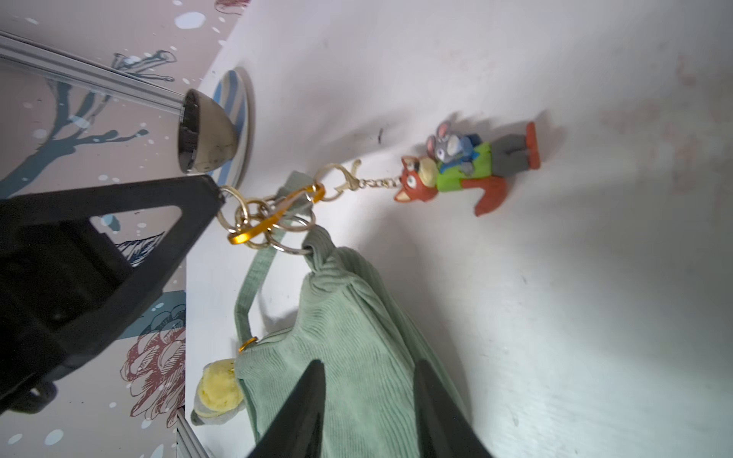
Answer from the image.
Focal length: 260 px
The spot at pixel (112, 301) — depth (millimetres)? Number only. 105
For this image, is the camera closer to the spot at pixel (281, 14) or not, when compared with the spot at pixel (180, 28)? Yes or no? yes
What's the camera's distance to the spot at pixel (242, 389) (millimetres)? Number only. 293
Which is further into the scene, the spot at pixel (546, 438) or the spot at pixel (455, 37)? spot at pixel (455, 37)
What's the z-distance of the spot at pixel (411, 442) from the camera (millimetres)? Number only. 148
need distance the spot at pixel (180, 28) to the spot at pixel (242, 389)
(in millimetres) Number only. 600
